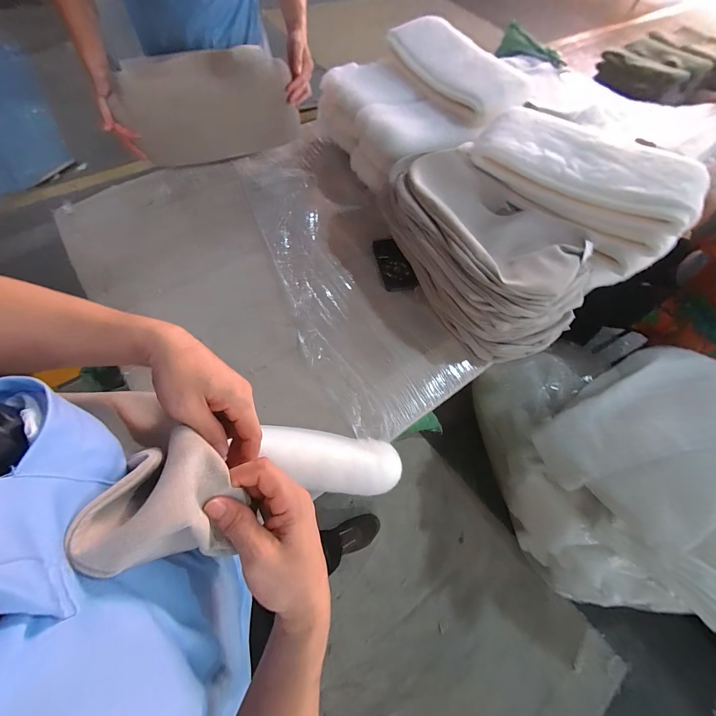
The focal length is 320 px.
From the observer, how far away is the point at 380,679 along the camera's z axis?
1.03 meters

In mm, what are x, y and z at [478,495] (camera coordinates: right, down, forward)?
(468, 533, 1245)

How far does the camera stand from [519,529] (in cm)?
110.6

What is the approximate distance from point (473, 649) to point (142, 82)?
1872 mm

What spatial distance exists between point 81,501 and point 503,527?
52.33 inches

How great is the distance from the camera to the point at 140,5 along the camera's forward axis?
0.78 metres

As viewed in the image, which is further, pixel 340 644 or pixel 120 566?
pixel 340 644

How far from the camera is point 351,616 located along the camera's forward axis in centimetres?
110.2

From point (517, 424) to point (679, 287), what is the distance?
2.216 feet

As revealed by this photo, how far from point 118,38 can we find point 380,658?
1.94 meters

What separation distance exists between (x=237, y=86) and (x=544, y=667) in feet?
6.38

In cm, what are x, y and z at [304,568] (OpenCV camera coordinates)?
(-4.4, 17.3, 26.5)

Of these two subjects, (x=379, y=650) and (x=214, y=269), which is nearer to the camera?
(x=214, y=269)

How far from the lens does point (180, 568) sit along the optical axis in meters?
0.29

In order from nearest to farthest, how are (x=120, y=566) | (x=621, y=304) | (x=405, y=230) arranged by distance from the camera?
(x=120, y=566) → (x=405, y=230) → (x=621, y=304)

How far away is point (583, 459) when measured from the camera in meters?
0.86

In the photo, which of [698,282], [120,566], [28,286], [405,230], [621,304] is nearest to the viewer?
[120,566]

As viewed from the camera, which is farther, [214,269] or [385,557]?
[385,557]

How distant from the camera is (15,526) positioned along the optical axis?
178 mm

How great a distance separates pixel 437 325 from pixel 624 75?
2080 millimetres

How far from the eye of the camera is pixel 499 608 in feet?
3.58

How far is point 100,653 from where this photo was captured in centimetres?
18.0

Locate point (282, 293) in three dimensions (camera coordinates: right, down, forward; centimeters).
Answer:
(-18.3, -15.6, 77.5)
